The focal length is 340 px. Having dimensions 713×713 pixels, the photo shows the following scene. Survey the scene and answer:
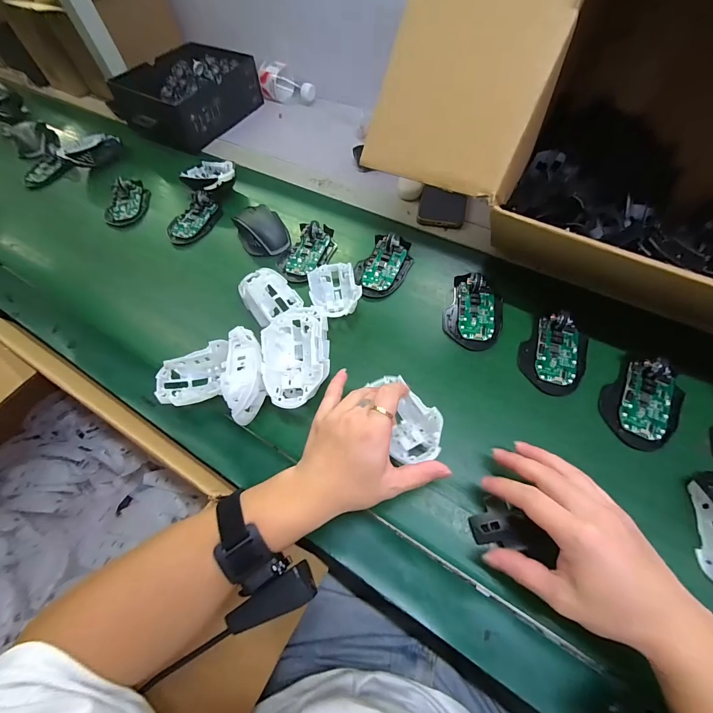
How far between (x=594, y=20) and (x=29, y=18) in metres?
1.031

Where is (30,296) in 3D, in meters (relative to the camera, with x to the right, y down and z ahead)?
(-0.501, -0.092, 0.519)

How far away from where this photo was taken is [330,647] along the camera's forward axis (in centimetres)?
40.8

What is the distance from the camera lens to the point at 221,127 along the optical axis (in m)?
0.700

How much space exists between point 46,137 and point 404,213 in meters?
0.779

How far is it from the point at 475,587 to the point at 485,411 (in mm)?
179

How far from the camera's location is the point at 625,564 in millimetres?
239

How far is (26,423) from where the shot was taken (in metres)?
0.604

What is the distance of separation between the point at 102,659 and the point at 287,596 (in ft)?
0.427

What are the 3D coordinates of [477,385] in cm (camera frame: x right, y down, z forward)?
(14.9, 3.6, 41.5)

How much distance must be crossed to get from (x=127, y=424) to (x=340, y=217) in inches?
17.06

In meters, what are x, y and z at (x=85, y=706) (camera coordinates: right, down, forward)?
(-0.165, 0.212, 0.205)

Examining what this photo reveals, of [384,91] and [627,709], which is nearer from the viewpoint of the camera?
[627,709]

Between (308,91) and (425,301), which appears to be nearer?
(425,301)

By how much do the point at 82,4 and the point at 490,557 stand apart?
102.0 cm

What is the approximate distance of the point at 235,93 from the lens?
688 mm

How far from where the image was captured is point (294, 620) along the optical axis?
381mm

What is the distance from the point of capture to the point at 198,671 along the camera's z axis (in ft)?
1.021

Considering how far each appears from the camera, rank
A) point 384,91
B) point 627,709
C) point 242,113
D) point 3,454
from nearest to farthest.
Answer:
point 627,709, point 384,91, point 3,454, point 242,113

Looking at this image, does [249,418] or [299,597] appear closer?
[299,597]

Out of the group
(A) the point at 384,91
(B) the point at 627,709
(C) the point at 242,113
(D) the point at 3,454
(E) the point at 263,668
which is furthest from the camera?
(C) the point at 242,113

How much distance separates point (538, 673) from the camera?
0.926 ft

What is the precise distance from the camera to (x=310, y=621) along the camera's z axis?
41.9 cm
